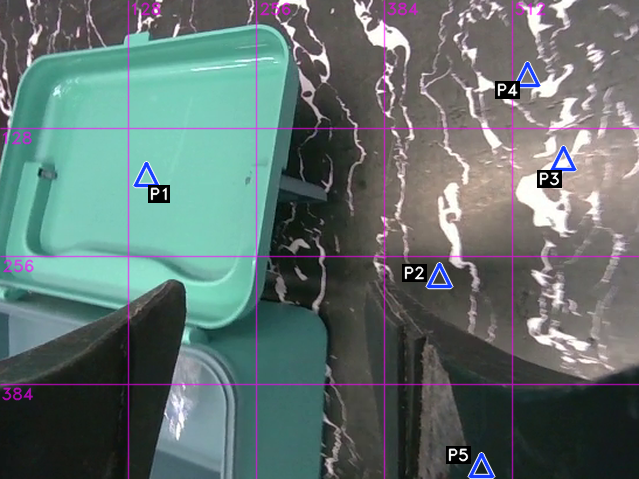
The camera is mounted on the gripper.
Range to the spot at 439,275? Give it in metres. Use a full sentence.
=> The z-distance from the camera to the spot at 439,275 is 0.293 m.
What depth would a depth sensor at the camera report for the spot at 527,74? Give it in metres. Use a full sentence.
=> The distance from the camera to the spot at 527,74 comes out to 0.266 m.
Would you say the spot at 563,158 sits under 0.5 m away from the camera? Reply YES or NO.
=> YES
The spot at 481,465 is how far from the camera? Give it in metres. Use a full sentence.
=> The spot at 481,465 has a depth from the camera of 0.066 m.
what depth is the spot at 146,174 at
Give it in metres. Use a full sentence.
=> From the lens, the spot at 146,174 is about 0.281 m away.
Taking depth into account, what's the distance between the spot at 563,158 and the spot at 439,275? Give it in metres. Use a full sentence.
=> The vector from the spot at 563,158 to the spot at 439,275 has a length of 0.097 m.
